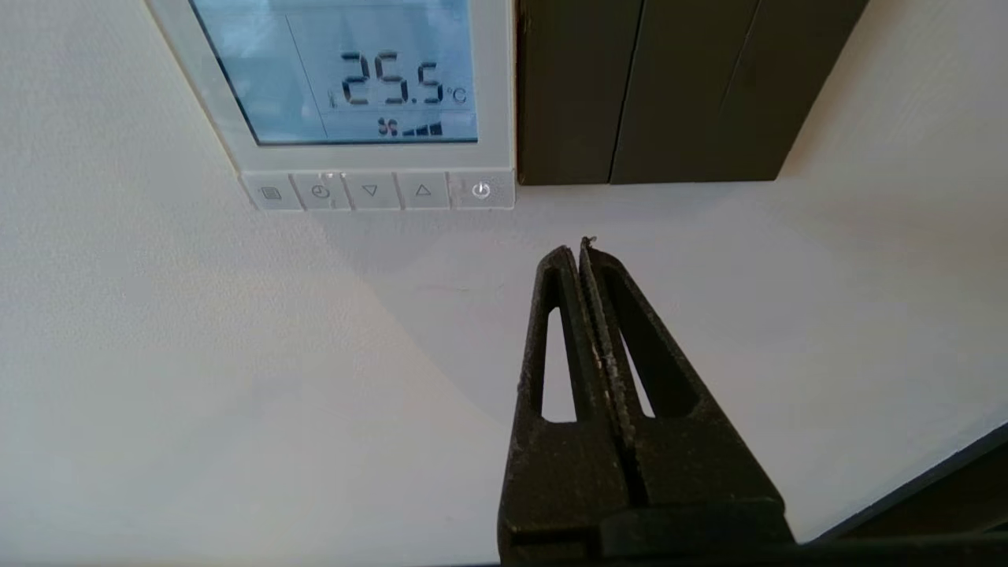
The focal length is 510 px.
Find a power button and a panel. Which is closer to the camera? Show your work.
Power button: at (480, 190), depth ≈ 15.7 cm
Panel: at (494, 79), depth ≈ 12.9 cm
Comparison: 12.9 < 15.7
Answer: panel
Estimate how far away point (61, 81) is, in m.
0.15
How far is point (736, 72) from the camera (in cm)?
13.5
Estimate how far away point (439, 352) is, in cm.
27.6
